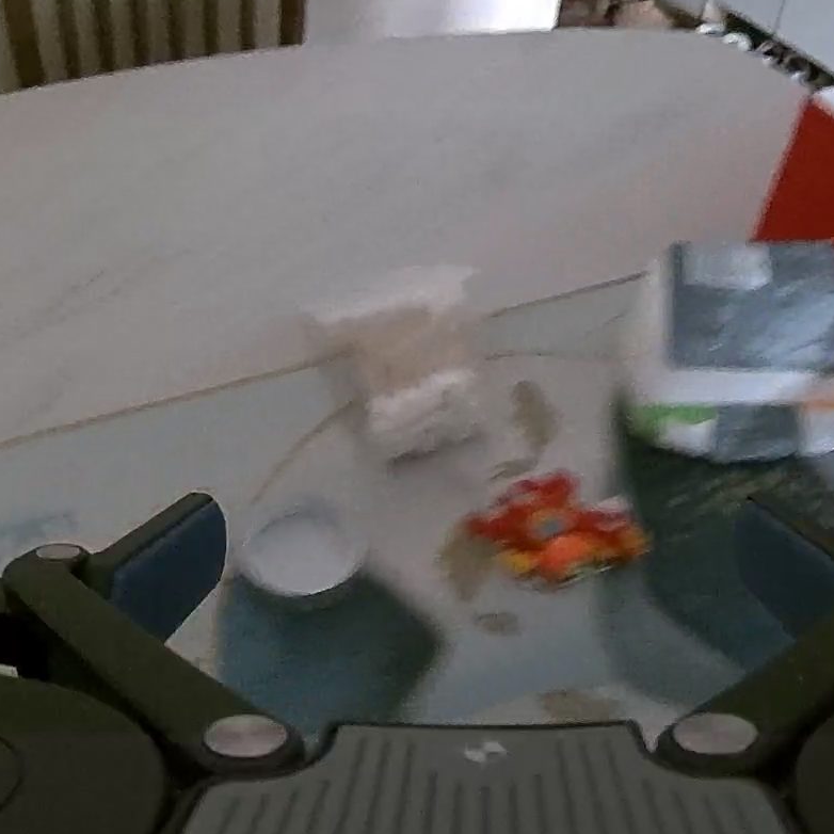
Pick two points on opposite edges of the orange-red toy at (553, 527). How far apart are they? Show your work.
Physical span ≈ 4.2 cm
Endpoints: (509, 488), (600, 569)
Apparent span = √((600 - 509)² + (569 - 488)²) = 122 px
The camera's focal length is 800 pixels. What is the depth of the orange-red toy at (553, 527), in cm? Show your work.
Distance from the camera = focal length × physical span / apparent span = 800 × 4.2 / 122 = 27.5 cm
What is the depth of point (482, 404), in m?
0.315
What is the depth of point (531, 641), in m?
0.241
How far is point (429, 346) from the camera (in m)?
0.307
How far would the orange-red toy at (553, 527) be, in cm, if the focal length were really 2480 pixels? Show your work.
Distance from the camera = focal length × physical span / apparent span = 2480 × 4.2 / 122 = 85.4 cm
